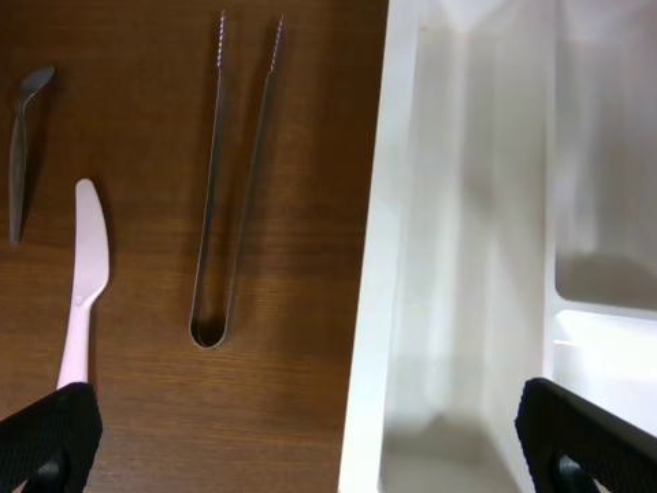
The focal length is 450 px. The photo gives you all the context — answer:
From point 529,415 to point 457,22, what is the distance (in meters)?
0.289

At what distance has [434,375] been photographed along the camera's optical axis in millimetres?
258

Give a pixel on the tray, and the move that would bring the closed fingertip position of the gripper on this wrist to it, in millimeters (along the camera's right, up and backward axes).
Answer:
(489, 206), offset (105, 59, -187)

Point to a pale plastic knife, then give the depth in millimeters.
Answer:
(81,288), 267 millimeters

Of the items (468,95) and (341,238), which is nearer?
(341,238)

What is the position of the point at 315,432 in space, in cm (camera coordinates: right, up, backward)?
(-0.8, -10.5, -25.1)

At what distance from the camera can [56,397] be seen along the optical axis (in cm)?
8.1

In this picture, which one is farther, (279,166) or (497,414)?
(279,166)

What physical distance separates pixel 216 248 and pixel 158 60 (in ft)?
0.473

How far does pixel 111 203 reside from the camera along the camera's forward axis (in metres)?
0.282

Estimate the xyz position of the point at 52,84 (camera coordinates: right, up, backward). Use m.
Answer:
(-0.194, 0.114, -0.303)

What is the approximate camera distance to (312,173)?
28.8 cm

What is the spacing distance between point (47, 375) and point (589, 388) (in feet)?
1.034

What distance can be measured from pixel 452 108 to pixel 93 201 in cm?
24.3

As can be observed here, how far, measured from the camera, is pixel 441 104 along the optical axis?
29.9 centimetres

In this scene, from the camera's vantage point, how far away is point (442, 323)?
0.265 metres

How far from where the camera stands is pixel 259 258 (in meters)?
0.274

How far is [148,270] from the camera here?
10.71 inches

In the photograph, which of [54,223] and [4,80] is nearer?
[54,223]
